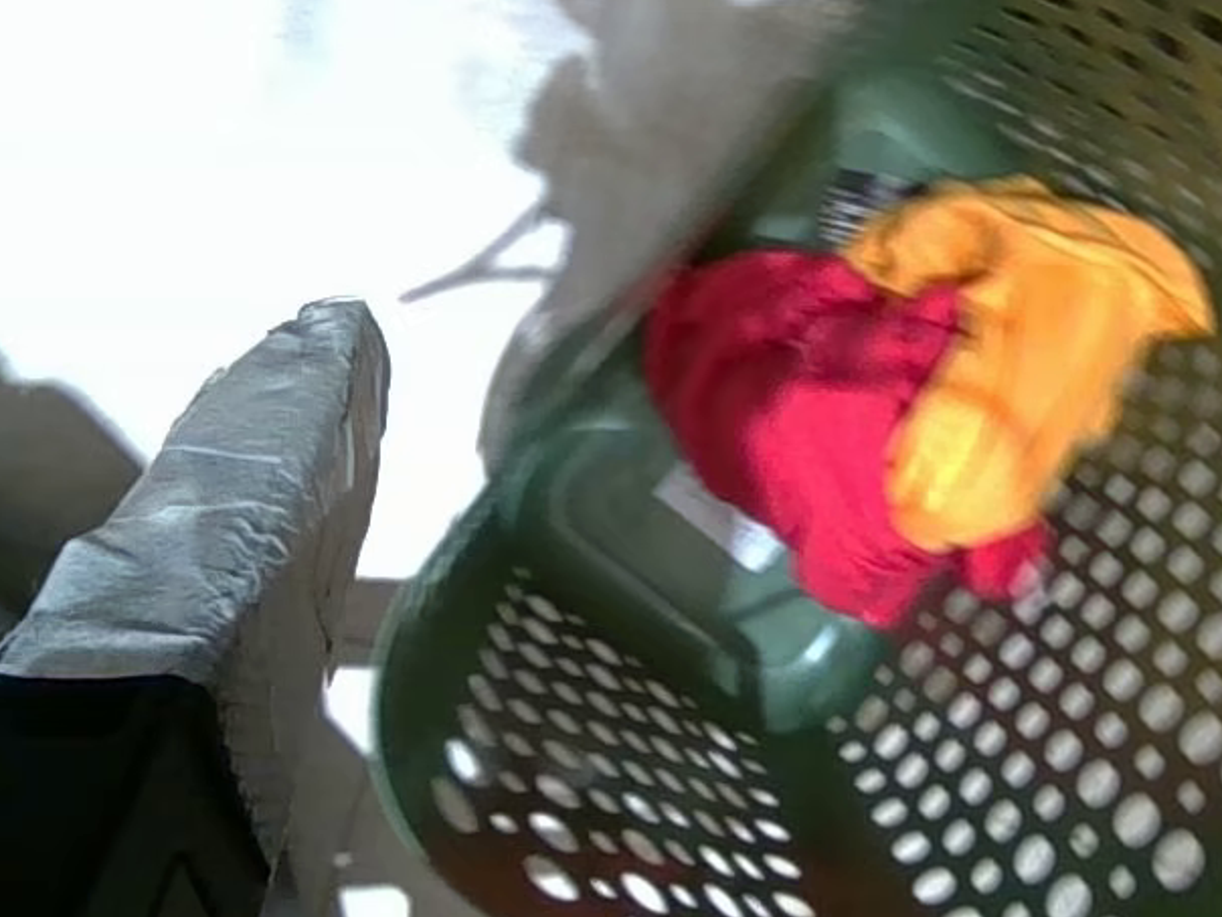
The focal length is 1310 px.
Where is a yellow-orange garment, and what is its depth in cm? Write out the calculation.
Location: (1081, 284)
Opposite edges: (1010, 179), (1063, 476)
Size in pixels = √((1063 - 1010)² + (476 - 179)²) = 302 px
Physical size ≈ 14.4 cm
Depth = focal length · physical size / size in pixels = 1310 · 14.4 / 302 = 62.5 cm
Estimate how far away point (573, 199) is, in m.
0.68
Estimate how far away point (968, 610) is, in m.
0.66
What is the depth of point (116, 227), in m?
0.63
